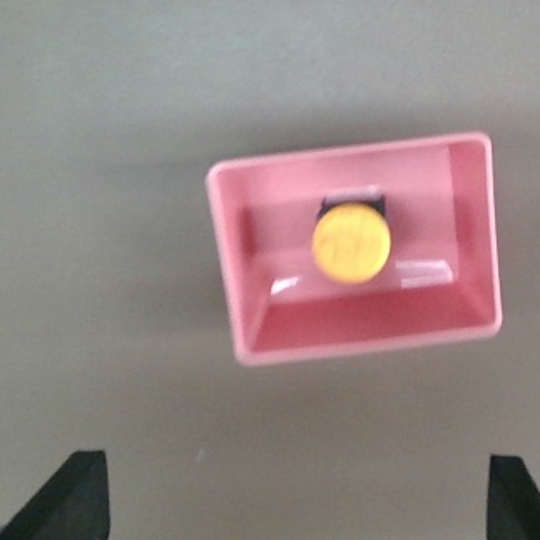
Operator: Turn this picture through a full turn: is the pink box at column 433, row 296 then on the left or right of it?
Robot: Right.
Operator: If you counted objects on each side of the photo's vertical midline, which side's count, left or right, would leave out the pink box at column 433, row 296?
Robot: Left.
